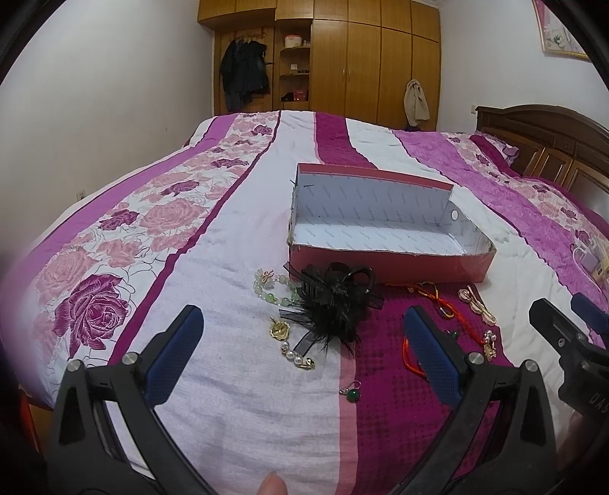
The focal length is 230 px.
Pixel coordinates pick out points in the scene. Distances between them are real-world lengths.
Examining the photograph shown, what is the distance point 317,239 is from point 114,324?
0.875ft

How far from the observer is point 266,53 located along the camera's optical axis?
2.29 meters

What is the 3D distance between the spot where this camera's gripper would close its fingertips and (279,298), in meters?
0.10

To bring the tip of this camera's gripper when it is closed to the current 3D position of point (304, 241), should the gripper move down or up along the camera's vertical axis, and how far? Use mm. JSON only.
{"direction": "up", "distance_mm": 37}

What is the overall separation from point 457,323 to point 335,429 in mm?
160

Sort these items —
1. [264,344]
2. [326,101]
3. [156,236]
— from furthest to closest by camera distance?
[326,101] > [156,236] > [264,344]

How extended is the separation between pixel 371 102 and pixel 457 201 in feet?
7.54

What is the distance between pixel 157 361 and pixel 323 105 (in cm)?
271.3

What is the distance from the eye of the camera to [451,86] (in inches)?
68.38

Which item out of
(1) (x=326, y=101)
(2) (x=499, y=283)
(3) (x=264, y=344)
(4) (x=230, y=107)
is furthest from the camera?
(4) (x=230, y=107)

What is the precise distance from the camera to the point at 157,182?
1.621ft

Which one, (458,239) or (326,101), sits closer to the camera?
(458,239)

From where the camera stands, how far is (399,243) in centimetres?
31.2

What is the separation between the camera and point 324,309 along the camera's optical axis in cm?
18.5

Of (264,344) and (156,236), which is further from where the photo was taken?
(156,236)

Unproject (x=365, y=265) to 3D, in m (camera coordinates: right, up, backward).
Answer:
(0.065, -0.022, -0.225)

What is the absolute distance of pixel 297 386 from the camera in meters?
0.15

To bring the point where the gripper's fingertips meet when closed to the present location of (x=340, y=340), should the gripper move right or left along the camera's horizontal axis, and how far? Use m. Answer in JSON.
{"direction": "right", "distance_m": 0.034}

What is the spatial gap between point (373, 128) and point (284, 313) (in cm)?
125.8

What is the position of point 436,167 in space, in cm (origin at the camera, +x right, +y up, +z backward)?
(54.9, 30.4, -79.7)

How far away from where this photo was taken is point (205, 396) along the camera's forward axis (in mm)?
135

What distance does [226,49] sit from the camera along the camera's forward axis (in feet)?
7.30

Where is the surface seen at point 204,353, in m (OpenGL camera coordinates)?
(-0.078, -0.090, -0.163)

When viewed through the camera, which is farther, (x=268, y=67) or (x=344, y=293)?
(x=268, y=67)

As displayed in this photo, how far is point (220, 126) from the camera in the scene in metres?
1.09

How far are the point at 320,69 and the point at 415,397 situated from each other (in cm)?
275.5

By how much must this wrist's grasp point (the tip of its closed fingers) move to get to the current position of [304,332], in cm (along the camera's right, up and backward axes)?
(0.3, -4.2, -5.9)
